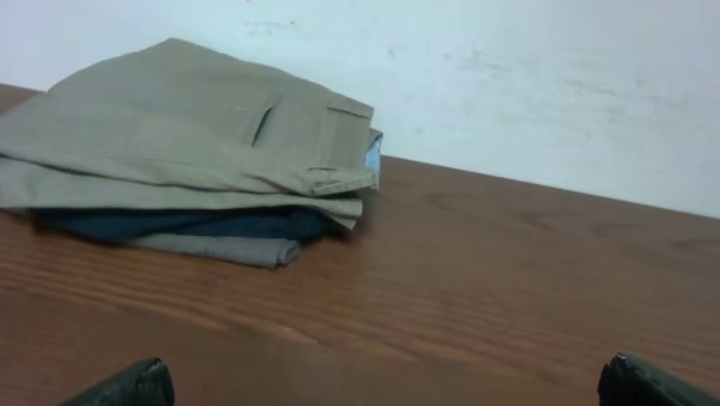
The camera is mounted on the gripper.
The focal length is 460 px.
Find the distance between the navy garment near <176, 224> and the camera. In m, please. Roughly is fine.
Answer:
Roughly 0.36 m from the viewpoint.
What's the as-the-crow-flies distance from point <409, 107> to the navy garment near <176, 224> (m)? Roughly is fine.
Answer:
I get 0.31 m.
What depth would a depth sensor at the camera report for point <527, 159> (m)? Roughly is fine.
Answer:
About 0.58 m.
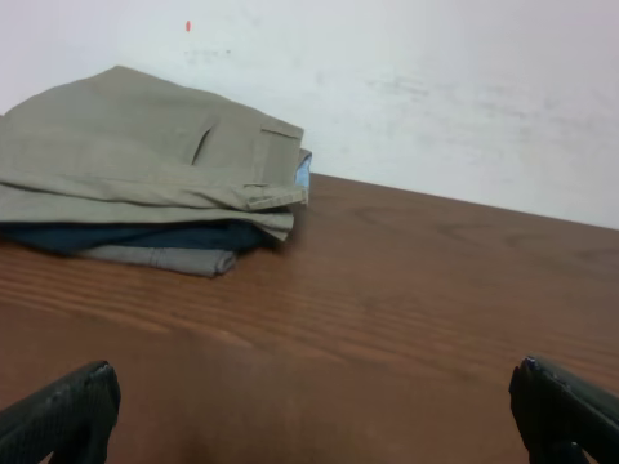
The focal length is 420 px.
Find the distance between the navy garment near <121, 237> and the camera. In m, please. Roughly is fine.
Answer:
Roughly 0.36 m from the viewpoint.
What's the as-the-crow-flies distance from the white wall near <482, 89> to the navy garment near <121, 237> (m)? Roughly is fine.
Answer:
I get 0.45 m.
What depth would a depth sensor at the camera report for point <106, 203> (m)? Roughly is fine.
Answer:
About 0.35 m.
